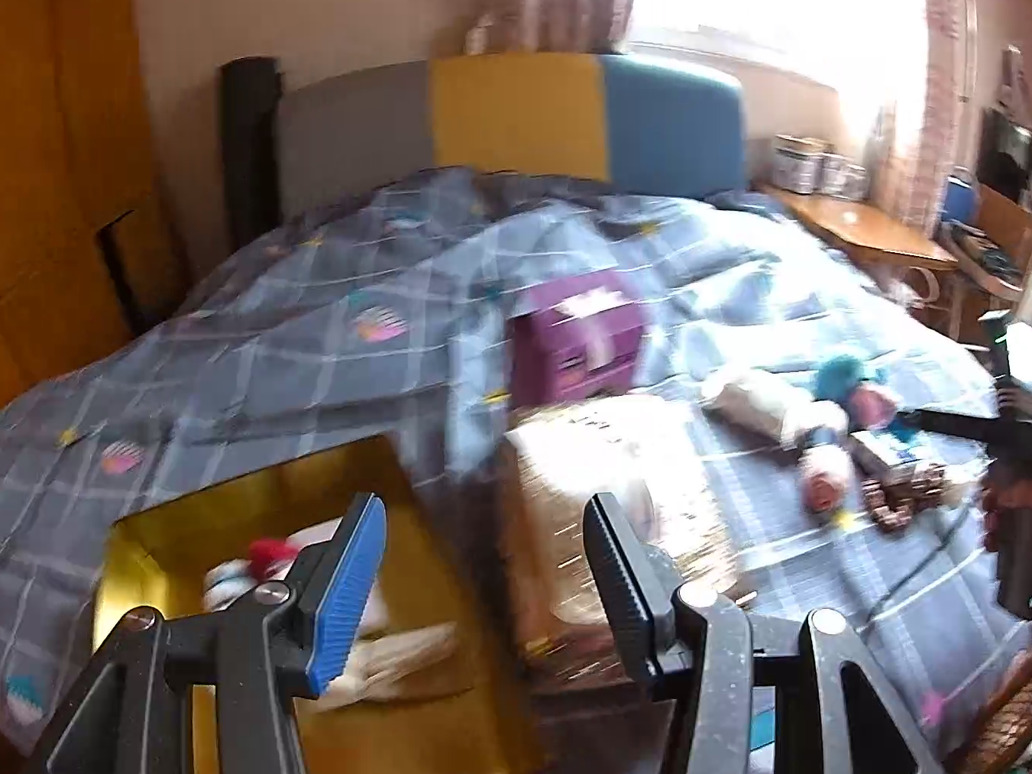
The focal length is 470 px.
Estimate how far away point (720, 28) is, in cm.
100.3
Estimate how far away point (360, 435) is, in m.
0.443
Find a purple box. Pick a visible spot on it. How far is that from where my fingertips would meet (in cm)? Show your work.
Where the fingertips would meet: at (482, 498), depth ≈ 13.1 cm
Purple box: at (580, 335), depth ≈ 33.6 cm
Forward = object depth − fingertip depth = 33.6 − 13.1 = 20.5 cm
Right of the fingertips ≈ 7.1 cm
Down from the fingertips ≈ -6.5 cm
Total distance = √(forward² + right² + down²) = √(20.5² + 7.1² + (-6.5)²) = 22.6 cm
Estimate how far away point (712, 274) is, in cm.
65.6
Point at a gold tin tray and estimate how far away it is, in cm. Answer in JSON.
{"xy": [389, 765], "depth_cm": 20.8}
